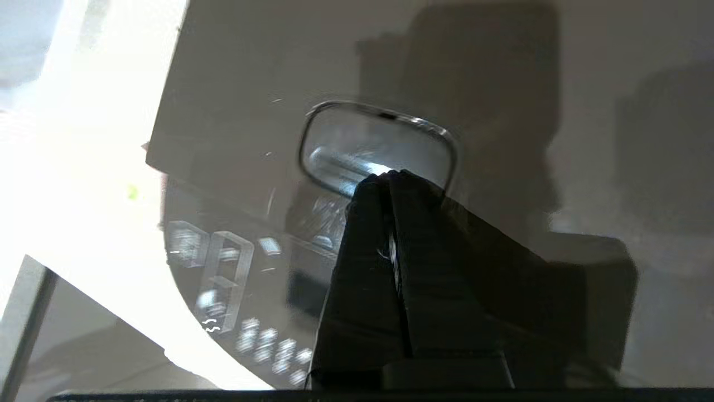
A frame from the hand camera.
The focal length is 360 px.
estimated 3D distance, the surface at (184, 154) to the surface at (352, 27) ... 10.3 cm.
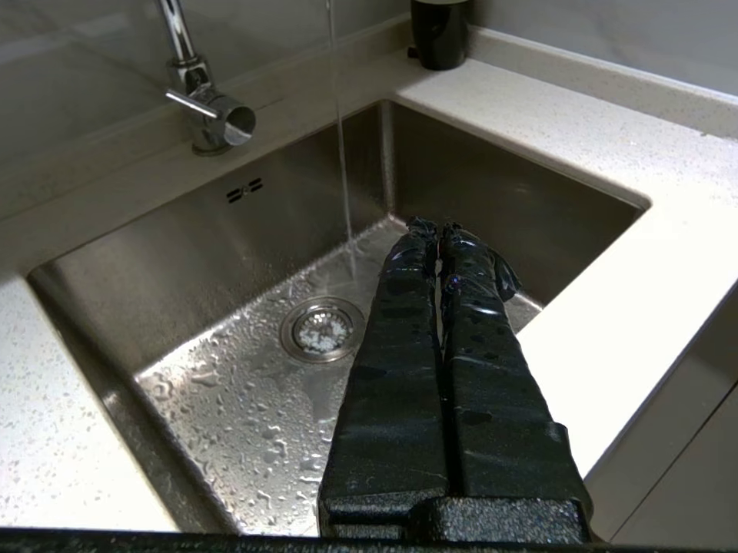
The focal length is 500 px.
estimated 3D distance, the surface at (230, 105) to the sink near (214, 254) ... 18.9 cm.
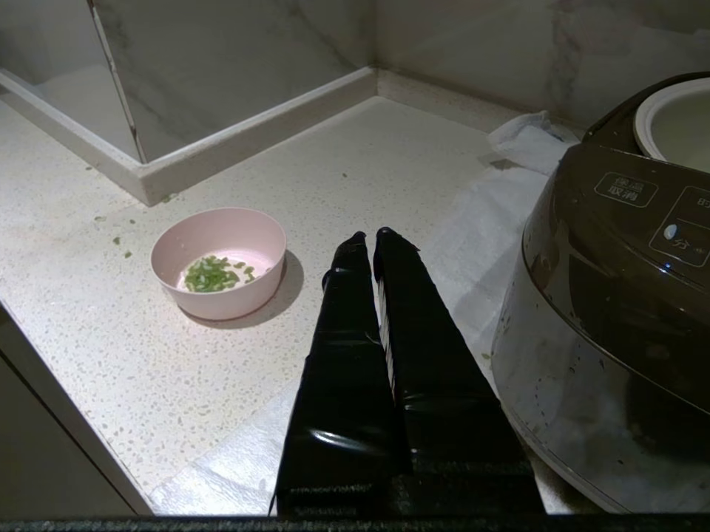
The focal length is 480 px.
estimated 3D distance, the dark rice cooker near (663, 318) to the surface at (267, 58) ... 54.7 cm.
